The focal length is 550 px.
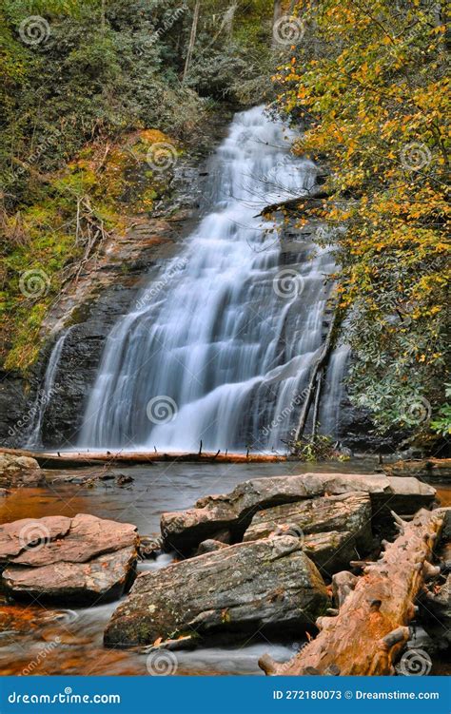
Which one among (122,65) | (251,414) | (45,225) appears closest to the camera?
(251,414)

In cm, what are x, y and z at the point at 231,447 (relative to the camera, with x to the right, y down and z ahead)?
(14, 205, 1241)

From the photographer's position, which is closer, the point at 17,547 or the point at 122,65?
the point at 17,547

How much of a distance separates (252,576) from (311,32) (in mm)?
22118

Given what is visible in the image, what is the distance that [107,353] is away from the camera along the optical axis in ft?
47.8

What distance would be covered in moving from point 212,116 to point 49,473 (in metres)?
21.0

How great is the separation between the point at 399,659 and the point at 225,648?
3.94 ft

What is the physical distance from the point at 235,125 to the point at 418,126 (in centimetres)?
1860

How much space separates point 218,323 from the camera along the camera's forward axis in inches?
590

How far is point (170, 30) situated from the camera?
27125mm

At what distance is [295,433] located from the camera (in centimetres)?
1141

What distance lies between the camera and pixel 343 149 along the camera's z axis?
33.5 feet

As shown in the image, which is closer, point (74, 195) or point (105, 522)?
point (105, 522)

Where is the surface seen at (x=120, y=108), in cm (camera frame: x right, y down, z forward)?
(-437, -1033, 2281)

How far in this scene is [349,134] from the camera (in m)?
9.05

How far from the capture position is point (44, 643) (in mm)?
3895

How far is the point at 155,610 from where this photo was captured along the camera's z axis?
3939 mm

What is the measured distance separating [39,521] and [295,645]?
9.55ft

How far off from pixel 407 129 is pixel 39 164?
1663 cm

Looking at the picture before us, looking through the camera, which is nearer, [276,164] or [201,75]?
[276,164]

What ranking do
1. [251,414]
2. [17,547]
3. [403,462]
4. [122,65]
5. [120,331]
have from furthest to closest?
[122,65]
[120,331]
[251,414]
[403,462]
[17,547]

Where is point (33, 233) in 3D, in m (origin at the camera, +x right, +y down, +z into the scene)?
(-6.43, -4.15, 18.39)

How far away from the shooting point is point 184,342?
14703 mm
